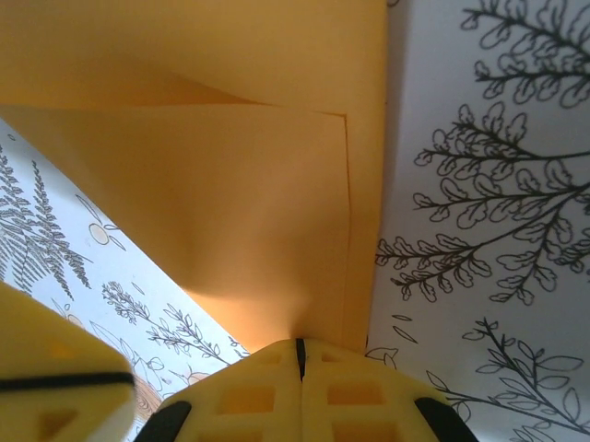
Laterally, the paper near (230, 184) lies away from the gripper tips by 1.5 centimetres to the left.
